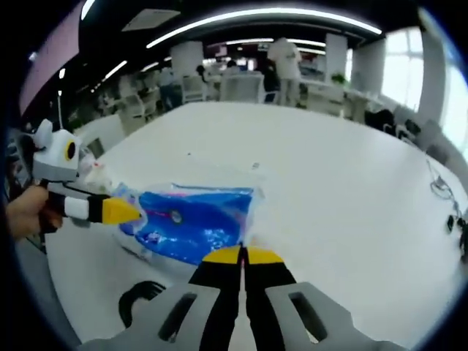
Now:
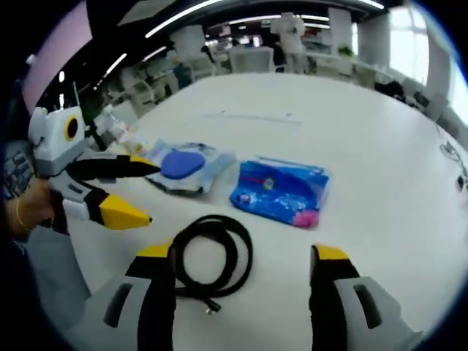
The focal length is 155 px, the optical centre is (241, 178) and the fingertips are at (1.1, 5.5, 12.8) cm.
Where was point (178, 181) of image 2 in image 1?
[130, 238]
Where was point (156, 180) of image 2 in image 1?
[115, 234]
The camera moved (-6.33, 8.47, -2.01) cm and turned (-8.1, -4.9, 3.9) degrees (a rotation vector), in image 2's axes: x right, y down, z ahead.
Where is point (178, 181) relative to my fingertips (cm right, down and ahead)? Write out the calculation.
In image 1: (130, 238)
Lens distortion: too large to triangulate
Depth by eye ≈ 26.4 cm
Right of the camera ≈ -11.3 cm
Down from the camera ≈ 0.6 cm
Offset = (right, down, depth) - fingertips = (-11.3, 0.6, 26.4) - (1.1, 5.5, 12.8) = (-12.4, -4.9, 13.6) cm
Would closing now pinch that exact spot? no
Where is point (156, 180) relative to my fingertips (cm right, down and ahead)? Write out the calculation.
In image 1: (115, 234)
Lens distortion: too large to triangulate
Depth by eye ≈ 27.0 cm
Right of the camera ≈ -16.6 cm
Down from the camera ≈ 0.5 cm
Offset = (right, down, depth) - fingertips = (-16.6, 0.5, 27.0) - (1.1, 5.5, 12.8) = (-17.7, -5.0, 14.2) cm
Would closing now pinch that exact spot? no
